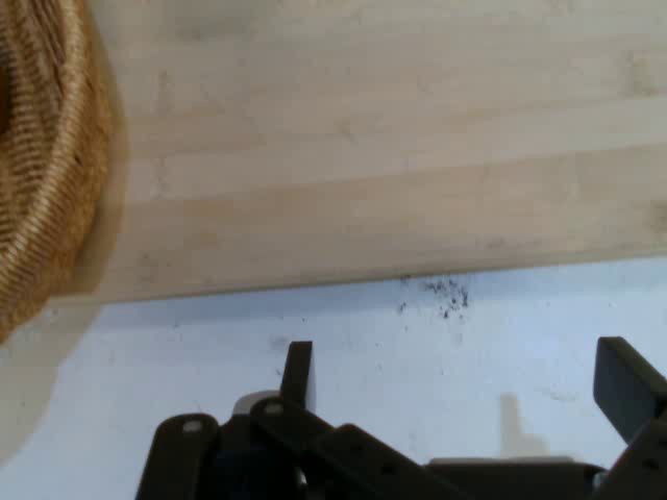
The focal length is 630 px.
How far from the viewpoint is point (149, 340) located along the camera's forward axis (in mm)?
310

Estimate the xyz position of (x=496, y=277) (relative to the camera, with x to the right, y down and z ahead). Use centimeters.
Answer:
(7.4, 1.3, 29.0)

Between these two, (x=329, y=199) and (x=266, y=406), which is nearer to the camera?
(x=266, y=406)

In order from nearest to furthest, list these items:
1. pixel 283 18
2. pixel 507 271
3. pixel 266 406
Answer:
pixel 266 406
pixel 507 271
pixel 283 18

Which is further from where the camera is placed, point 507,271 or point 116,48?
point 116,48

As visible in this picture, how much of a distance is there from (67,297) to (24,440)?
0.071m

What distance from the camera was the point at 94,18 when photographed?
34.3cm

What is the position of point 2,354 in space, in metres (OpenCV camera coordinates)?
(-0.167, 0.053, 0.320)

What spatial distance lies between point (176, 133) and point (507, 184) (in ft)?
0.547

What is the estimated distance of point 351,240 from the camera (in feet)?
0.990

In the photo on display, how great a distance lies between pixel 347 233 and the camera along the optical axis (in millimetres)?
303

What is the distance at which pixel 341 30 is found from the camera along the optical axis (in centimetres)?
32.4

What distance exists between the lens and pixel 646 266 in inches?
11.08

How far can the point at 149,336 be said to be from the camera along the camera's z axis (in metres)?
0.310

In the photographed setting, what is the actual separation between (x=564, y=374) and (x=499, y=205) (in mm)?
80

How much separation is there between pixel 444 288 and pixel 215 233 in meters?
0.115

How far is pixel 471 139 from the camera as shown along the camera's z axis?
0.993 feet

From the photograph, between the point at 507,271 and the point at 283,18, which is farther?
the point at 283,18

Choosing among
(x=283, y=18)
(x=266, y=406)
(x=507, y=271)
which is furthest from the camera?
(x=283, y=18)

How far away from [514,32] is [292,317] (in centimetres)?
17.6

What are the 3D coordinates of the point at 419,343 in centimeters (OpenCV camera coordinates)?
(3.9, 4.3, 28.8)

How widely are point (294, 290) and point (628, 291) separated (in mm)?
151

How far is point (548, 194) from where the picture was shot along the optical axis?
292 millimetres
